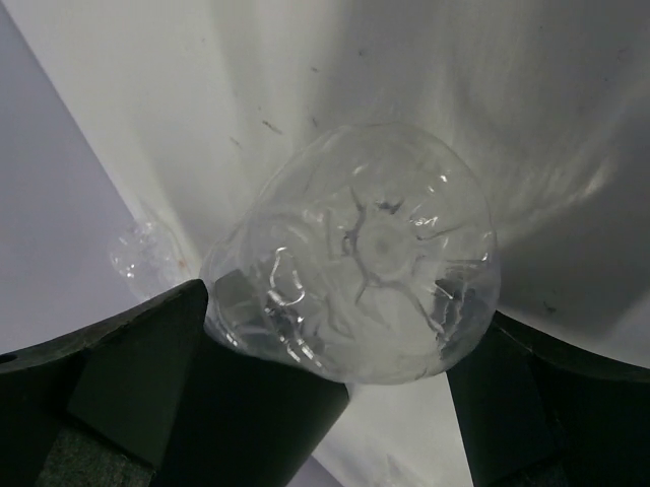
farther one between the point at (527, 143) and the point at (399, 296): The point at (399, 296)
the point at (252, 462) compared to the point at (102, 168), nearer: The point at (252, 462)
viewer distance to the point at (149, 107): 9.4in
